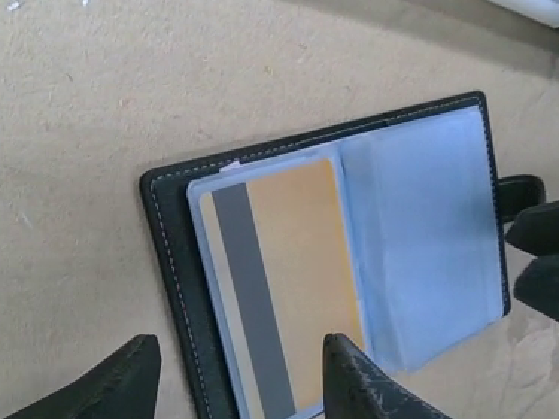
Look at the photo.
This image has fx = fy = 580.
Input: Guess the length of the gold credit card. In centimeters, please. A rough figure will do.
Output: Approximately 9 centimeters
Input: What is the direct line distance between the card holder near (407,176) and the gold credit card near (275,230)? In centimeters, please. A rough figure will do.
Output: Approximately 6 centimeters
